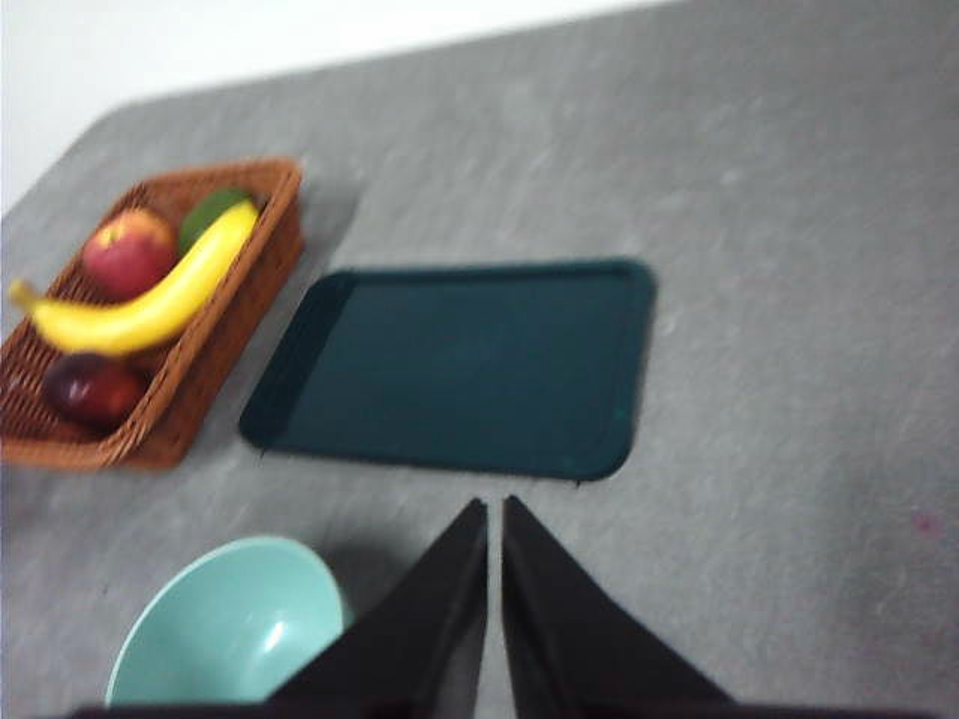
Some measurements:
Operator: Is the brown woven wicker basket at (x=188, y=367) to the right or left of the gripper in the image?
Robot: left
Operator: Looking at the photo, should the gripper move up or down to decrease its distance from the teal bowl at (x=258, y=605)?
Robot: down
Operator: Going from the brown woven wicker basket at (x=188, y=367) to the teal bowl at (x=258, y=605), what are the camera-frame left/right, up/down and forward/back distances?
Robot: right 7.2 cm, down 12.8 cm, back 7.6 cm
